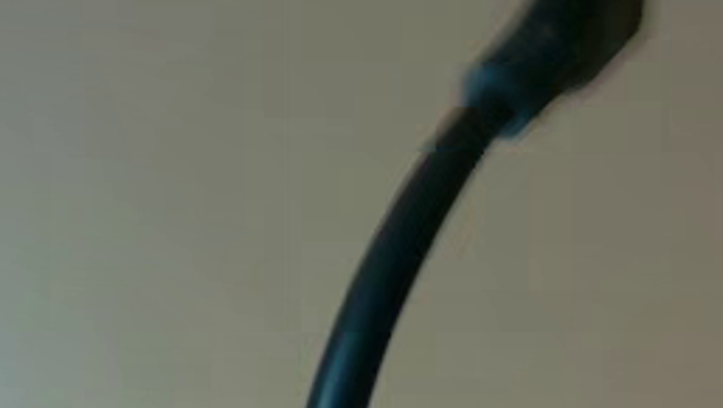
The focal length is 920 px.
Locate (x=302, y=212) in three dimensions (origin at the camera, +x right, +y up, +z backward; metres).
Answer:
(-0.032, -0.005, -0.484)

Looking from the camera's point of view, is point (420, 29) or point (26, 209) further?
point (26, 209)

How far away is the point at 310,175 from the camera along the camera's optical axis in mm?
468

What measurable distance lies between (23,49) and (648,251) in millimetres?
333

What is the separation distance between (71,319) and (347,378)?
48.9 cm

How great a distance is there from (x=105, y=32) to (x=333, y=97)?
0.11m

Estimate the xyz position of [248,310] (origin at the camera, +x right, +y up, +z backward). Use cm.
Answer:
(-6.7, -6.3, -53.2)

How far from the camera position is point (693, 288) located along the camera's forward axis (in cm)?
51.1

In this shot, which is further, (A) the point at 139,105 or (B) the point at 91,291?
(B) the point at 91,291

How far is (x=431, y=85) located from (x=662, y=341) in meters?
0.22

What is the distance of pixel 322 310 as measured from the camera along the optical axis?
0.53m

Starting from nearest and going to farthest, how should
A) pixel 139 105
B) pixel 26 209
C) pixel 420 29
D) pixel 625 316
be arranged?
pixel 420 29, pixel 139 105, pixel 26 209, pixel 625 316

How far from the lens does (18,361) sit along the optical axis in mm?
568

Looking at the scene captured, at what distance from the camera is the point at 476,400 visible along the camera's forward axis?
57.4 cm

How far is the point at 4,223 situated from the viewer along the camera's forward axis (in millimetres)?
497

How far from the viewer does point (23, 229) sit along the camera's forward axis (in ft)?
1.64

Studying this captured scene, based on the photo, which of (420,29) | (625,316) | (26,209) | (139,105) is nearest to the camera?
(420,29)

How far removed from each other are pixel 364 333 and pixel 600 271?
1.427 ft

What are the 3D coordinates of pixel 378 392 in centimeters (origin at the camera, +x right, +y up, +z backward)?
(1.0, -12.0, -57.3)

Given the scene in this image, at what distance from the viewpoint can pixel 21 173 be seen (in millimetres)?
475

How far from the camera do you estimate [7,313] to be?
54.3 centimetres

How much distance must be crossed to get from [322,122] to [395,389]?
0.20 m
